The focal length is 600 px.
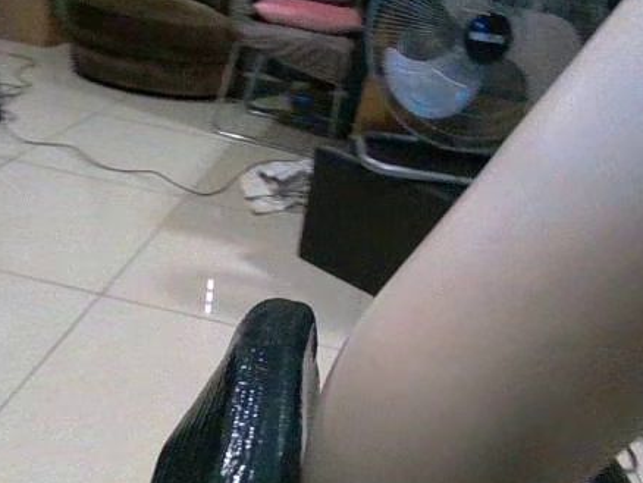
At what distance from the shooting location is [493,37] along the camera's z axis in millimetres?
1032

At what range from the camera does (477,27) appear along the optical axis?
103.4 centimetres

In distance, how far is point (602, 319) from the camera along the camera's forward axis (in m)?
0.06

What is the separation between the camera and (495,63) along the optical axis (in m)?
1.06

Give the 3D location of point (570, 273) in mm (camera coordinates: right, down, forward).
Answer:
(25, 3, 60)

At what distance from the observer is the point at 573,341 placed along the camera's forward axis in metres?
0.06

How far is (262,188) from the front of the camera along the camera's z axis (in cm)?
157.1

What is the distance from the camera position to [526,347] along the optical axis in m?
0.06

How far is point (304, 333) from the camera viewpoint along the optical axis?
0.08 metres

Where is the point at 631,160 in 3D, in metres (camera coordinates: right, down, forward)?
(0.029, -0.008, 0.057)

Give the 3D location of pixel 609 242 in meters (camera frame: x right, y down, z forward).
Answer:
(0.028, 0.000, 0.058)

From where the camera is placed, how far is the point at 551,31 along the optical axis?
1.04 meters
